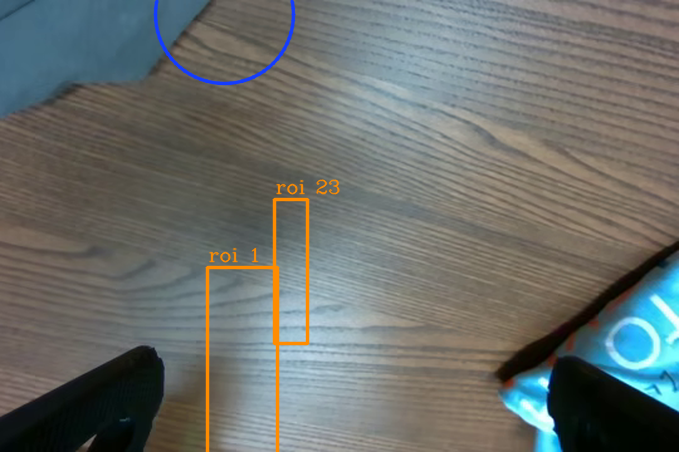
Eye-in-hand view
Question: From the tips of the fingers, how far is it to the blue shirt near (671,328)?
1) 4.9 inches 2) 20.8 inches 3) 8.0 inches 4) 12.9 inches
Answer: 4

